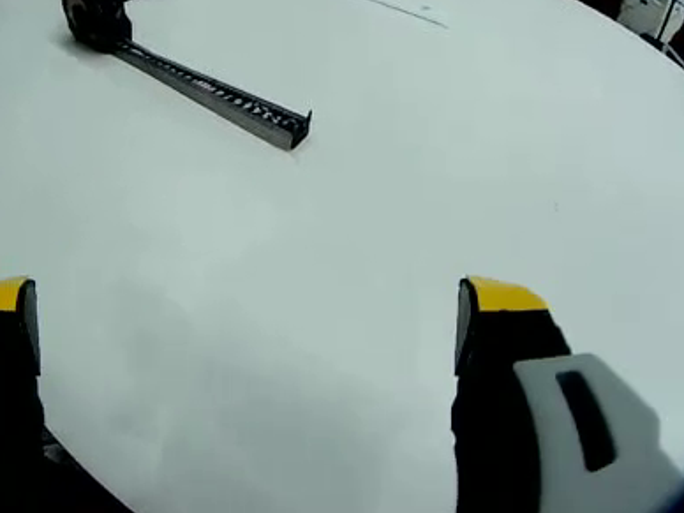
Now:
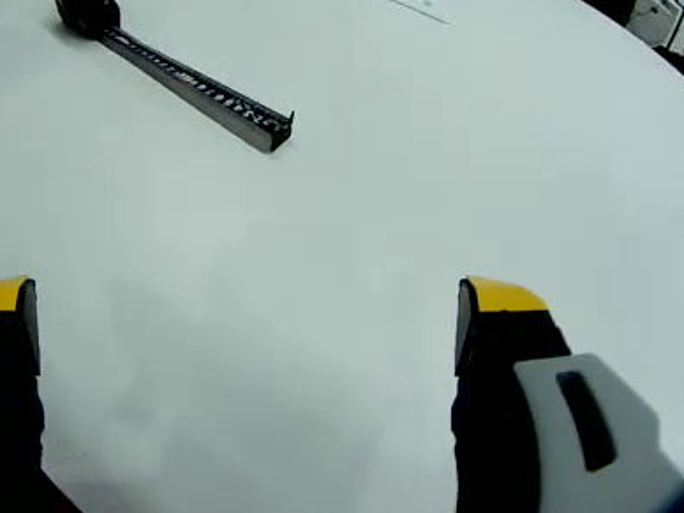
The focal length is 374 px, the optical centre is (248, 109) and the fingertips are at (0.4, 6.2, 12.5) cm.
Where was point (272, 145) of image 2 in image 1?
[292, 143]
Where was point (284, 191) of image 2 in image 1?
[300, 191]
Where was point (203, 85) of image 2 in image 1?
[221, 91]
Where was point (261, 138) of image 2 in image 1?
[282, 137]
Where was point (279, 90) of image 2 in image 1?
[289, 90]
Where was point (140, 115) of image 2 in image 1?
[154, 122]
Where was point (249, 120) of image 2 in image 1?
[268, 121]
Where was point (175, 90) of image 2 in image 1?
[193, 97]
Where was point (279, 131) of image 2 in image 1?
[298, 130]
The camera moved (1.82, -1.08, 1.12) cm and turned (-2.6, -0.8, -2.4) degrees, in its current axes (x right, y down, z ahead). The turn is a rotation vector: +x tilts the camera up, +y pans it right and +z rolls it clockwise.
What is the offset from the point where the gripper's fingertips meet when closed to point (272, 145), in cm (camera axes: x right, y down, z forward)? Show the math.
In image 1: (292, 143)
Lens distortion: small
Corrected for the turn = (292, 143) rotated by (2.6, 0.8, 2.4) degrees = (296, 128)
Shift in x = 296 − 272 = 24 px
Pixels from centre = 296 − 248 = 48 px
Depth = (focal length × move right − pixels from centre × move ahead) ÷ shift = (374 × 1.82 − 48 × 1.12) ÷ 24 = (680.68 − 53.76) ÷ 24 = 626.92 ÷ 24 = 26.1 cm
Right of the camera = (x − centre x) × depth ÷ focal length = (272 − 248) × 26.1 ÷ 374 = 1.7 cm
Down from the camera = (y − centre y) × depth ÷ focal length = (145 − 109) × 26.1 ÷ 374 = 2.5 cm
From the fingertips = (right, down, depth) − fingertips = (1.7, 2.5, 26.1) − (0.4, 6.2, 12.5) = (1.3, -3.7, 13.6) cm
Is that point where the fingertips would close? no
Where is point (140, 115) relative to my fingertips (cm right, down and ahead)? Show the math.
In image 1: (154, 122)
Lens distortion: too large to triangulate
Depth ≈ 29.6 cm
Right of the camera ≈ -8.8 cm
Down from the camera ≈ 0.5 cm
From the fingertips = (right, down, depth) − fingertips = (-8.8, 0.5, 29.6) − (0.4, 6.2, 12.5) = (-9.2, -5.7, 17.1) cm
Is that point where the fingertips would close? no
